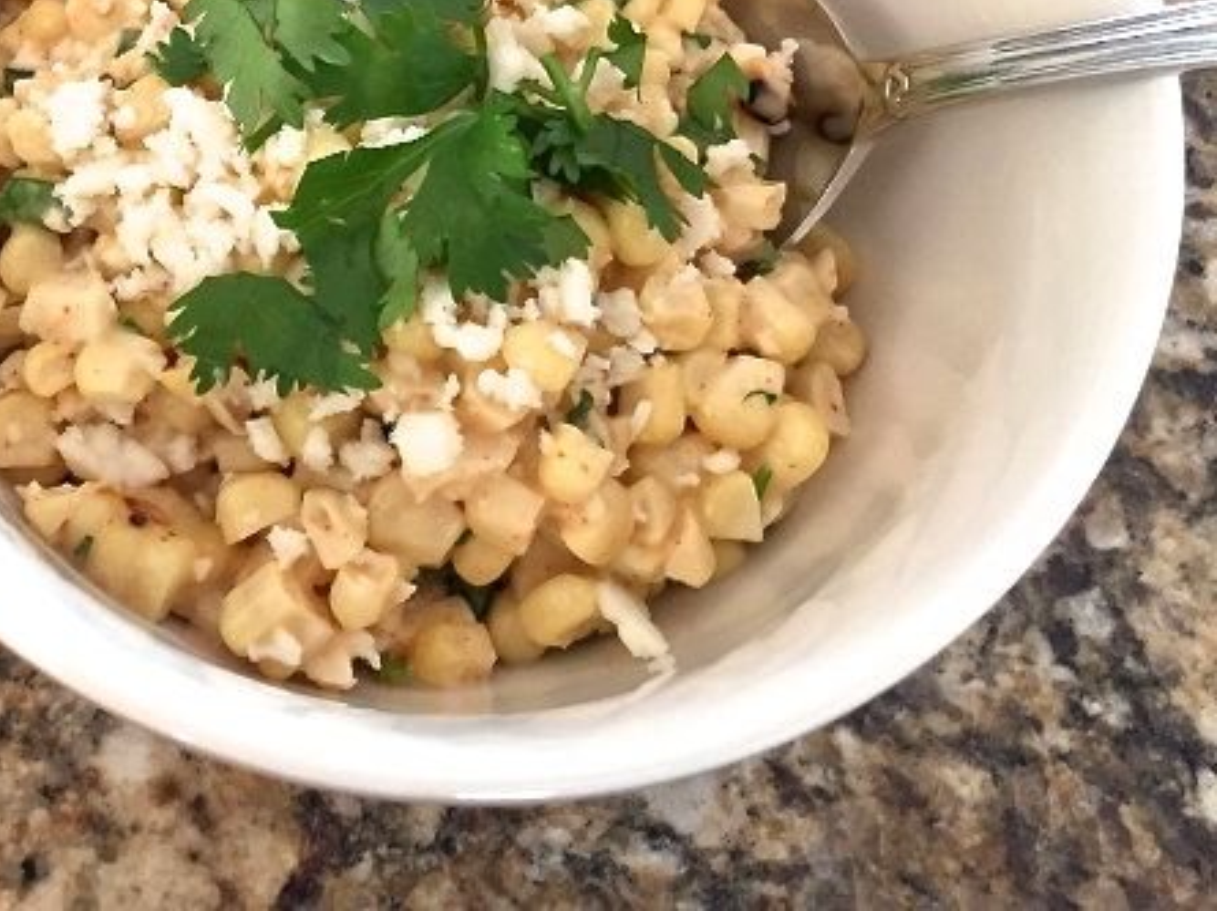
Prompt: Okay, and how long is the crumbled white cheese at <110, 455>? (in centimetres)
Response: 1.3 cm

Prompt: Report the depth value at the green leaf garnish at <261, 335>. (in centimetres)
Response: 32.4 cm

